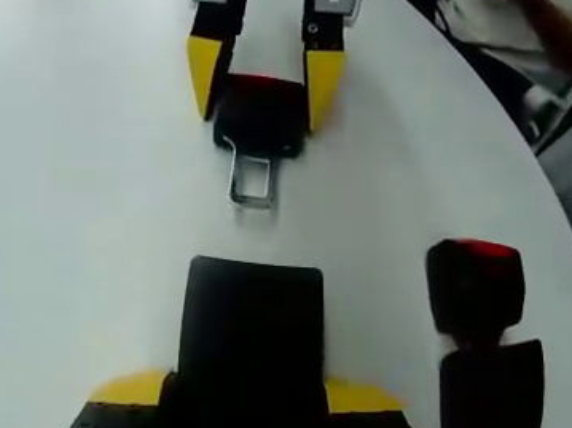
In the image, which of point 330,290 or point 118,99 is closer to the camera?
point 330,290

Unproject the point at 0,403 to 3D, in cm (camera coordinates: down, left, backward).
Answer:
(8.7, 12.5, -9.3)

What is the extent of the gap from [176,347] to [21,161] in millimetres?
153

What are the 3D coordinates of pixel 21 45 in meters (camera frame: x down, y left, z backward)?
(-0.176, 0.258, -0.229)

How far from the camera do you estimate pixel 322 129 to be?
0.696ft

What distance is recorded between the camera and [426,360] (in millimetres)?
145

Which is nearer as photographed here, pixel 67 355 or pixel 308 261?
pixel 67 355

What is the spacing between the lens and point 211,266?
0.113 metres

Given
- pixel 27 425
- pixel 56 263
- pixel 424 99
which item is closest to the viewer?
pixel 27 425

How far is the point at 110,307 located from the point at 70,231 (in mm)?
48

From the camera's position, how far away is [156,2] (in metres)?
0.291

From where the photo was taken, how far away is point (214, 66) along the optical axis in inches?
6.93

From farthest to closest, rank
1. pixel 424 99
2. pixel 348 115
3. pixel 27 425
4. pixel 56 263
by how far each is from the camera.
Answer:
pixel 424 99, pixel 348 115, pixel 56 263, pixel 27 425

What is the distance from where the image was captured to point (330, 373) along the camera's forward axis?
135 millimetres

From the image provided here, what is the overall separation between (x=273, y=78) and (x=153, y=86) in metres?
0.088

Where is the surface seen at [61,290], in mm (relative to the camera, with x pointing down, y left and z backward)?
(36, 104, -129)

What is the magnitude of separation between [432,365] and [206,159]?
0.532 ft

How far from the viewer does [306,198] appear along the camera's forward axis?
0.181 meters

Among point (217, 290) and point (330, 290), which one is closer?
point (217, 290)

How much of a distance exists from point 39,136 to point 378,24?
35.0cm

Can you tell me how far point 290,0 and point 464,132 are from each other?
23.6 cm

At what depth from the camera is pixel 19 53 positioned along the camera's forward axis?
221 millimetres

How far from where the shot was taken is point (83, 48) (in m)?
0.230
